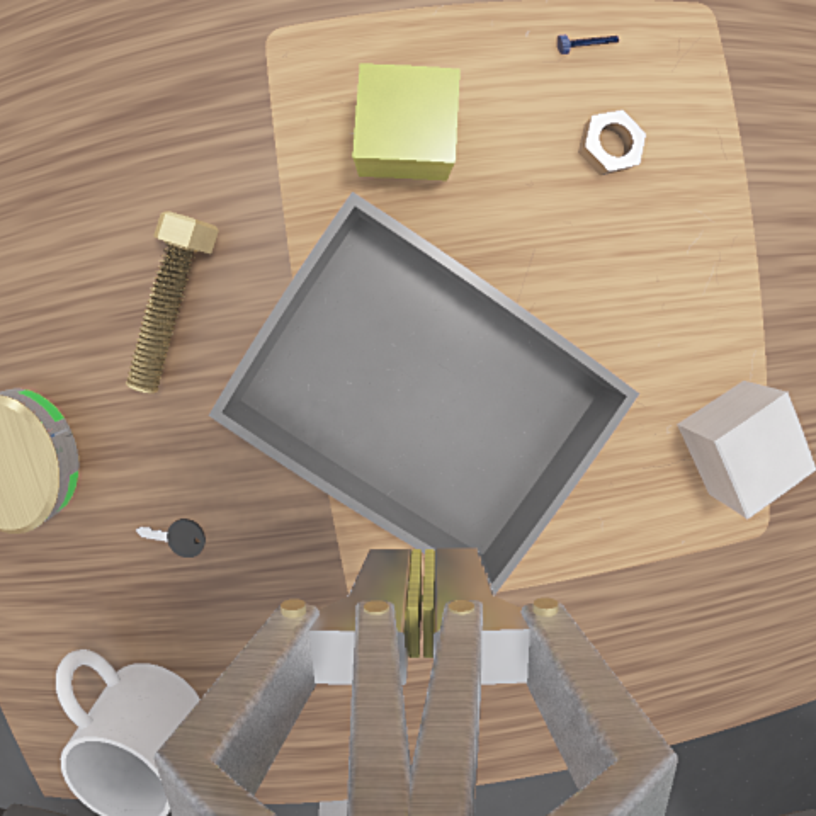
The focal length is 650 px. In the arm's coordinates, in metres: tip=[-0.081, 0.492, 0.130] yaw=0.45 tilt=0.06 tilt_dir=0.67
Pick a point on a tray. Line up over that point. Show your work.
Tray: pixel (422, 393)
Where the gripper would land: (408, 411)
Error right in the image ≈ 0.008 m
Error up in the image ≈ 0.010 m
Image right, in the arm's axes = (cos(yaw), sin(yaw)) = (cos(0.45), sin(0.45)) = (0.900, 0.435)
Image up, in the arm's axes = (-sin(yaw), cos(yaw)) = (-0.435, 0.900)
Move = error right * image right + error up * image up = 0.008 * (0.900, 0.435) + 0.010 * (-0.435, 0.900) = (0.003, 0.012) m
Target = tip + move = (-0.081, 0.492) + (0.003, 0.012) = (-0.078, 0.504) m
Length of the move = sqrt(0.003^2 + 0.012^2) = 0.012 m
Lined up already (within 0.02 m)? 0.012 < 0.02, so yes
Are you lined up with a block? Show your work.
Block: pixel (748, 446)
Where the gripper would land: (408, 411)
Error right in the image ≈ 0.183 m
Error up in the image ≈ -0.015 m
Image right, in the arm's axes = (cos(yaw), sin(yaw)) = (cos(0.45), sin(0.45)) = (0.900, 0.435)
Image up, in the arm's axes = (-sin(yaw), cos(yaw)) = (-0.435, 0.900)
Move = error right * image right + error up * image up = 0.183 * (0.900, 0.435) + (-0.015) * (-0.435, 0.900) = (0.171, 0.066) m
Target = tip + move = (-0.081, 0.492) + (0.171, 0.066) = (0.090, 0.558) m
Length of the move = sqrt(0.171^2 + 0.066^2) = 0.183 m
Lined up (within 0.02 m)? 0.183 >= 0.02, so no
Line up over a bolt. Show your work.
Bolt: pixel (167, 296)
Where the gripper would land: (408, 411)
Error right in the image ≈ -0.130 m
Error up in the image ≈ 0.069 m
Image right, in the arm's axes = (cos(yaw), sin(yaw)) = (cos(0.45), sin(0.45)) = (0.900, 0.435)
Image up, in the arm's axes = (-sin(yaw), cos(yaw)) = (-0.435, 0.900)
Move = error right * image right + error up * image up = -0.130 * (0.900, 0.435) + 0.069 * (-0.435, 0.900) = (-0.147, 0.006) m
Target = tip + move = (-0.081, 0.492) + (-0.147, 0.006) = (-0.228, 0.498) m
Length of the move = sqrt((-0.147)^2 + 0.006^2) = 0.147 m
Lined up already (within 0.02 m)? 0.147 >= 0.02, so no
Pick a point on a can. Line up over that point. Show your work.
Can: pixel (14, 459)
Where the gripper would land: (408, 411)
Error right in the image ≈ -0.231 m
Error up in the image ≈ -0.017 m
Image right, in the arm's axes = (cos(yaw), sin(yaw)) = (cos(0.45), sin(0.45)) = (0.900, 0.435)
Image up, in the arm's axes = (-sin(yaw), cos(yaw)) = (-0.435, 0.900)
Move = error right * image right + error up * image up = -0.231 * (0.900, 0.435) + (-0.017) * (-0.435, 0.900) = (-0.201, -0.116) m
Target = tip + move = (-0.081, 0.492) + (-0.201, -0.116) = (-0.282, 0.376) m
Length of the move = sqrt((-0.201)^2 + (-0.116)^2) = 0.232 m
Lined up already (within 0.02 m)? 0.232 >= 0.02, so no
